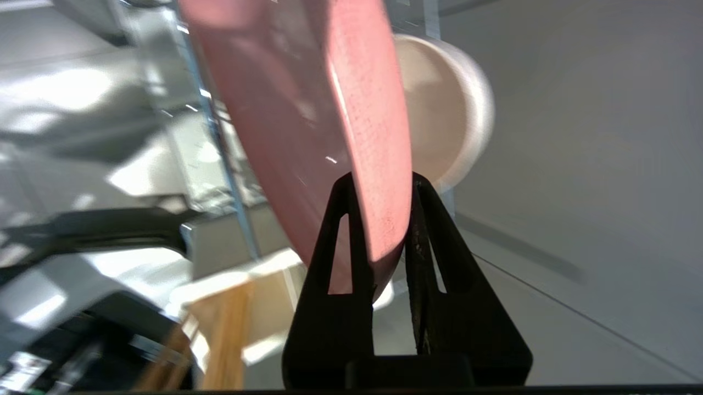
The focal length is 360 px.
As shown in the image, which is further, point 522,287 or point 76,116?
point 76,116

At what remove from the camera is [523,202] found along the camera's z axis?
40.1 centimetres

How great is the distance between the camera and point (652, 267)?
299 millimetres

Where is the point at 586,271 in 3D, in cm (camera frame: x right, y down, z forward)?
(24.0, 7.0, 36.1)

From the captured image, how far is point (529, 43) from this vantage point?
32.3 cm

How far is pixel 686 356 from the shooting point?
0.303 metres

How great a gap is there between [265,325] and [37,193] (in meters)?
0.717

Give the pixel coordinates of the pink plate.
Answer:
[307, 110]

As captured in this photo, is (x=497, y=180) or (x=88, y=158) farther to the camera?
(x=88, y=158)

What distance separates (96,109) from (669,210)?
0.877 meters

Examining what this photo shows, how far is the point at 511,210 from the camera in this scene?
425 millimetres

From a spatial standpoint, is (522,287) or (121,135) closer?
(522,287)

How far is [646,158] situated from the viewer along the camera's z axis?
271mm

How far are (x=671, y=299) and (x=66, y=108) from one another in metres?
0.937

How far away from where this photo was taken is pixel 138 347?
24.83 inches

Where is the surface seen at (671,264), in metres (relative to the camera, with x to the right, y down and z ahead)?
(0.257, 0.050, 0.284)

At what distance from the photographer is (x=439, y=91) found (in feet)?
0.851

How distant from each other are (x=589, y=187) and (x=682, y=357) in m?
0.164
